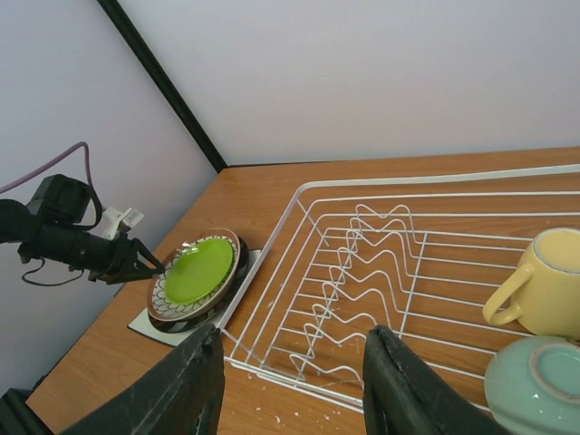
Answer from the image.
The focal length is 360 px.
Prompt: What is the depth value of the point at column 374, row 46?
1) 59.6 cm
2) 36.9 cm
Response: 1

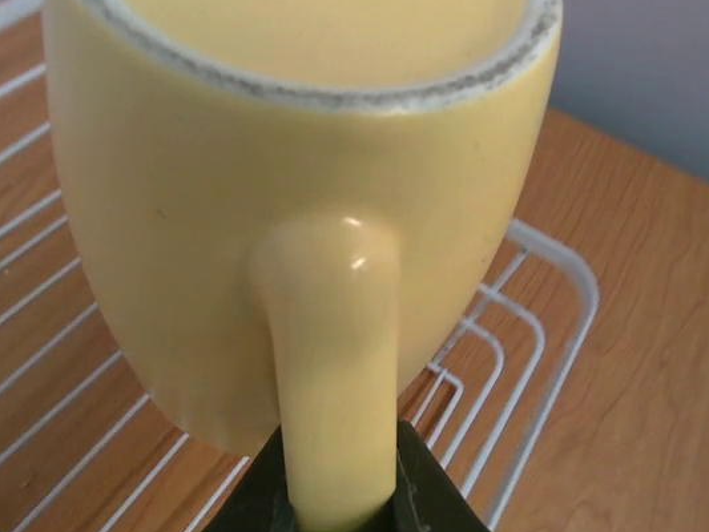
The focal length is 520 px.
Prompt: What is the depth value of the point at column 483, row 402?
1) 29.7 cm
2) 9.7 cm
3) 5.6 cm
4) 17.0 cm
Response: 1

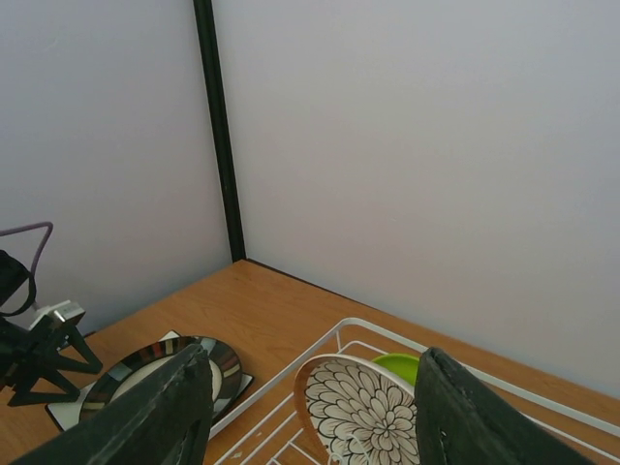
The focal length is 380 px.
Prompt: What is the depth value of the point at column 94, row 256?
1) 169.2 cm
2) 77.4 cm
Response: 2

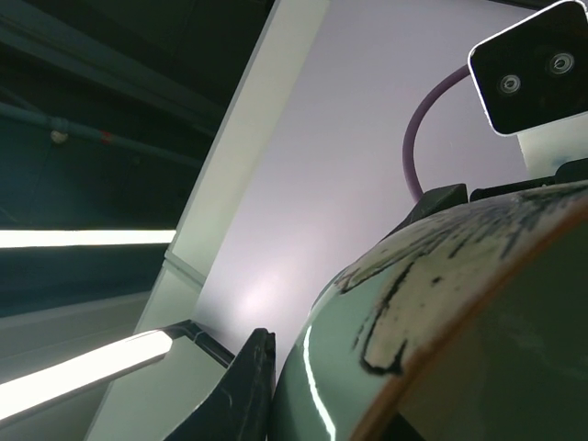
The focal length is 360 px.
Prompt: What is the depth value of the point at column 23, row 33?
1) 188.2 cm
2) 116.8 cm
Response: 1

